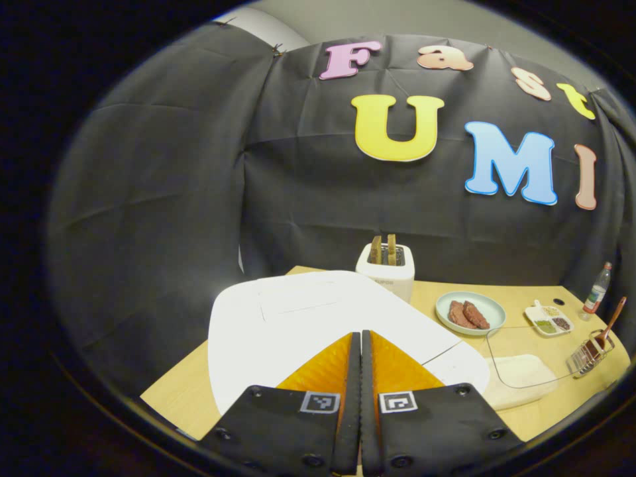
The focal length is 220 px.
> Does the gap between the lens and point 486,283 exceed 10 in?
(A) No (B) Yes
B
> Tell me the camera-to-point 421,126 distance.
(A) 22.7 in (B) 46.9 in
A
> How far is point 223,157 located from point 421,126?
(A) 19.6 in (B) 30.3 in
B
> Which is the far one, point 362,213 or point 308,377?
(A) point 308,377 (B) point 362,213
B
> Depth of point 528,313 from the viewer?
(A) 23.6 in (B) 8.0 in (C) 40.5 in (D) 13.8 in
D
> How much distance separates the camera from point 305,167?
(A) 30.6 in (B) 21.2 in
A
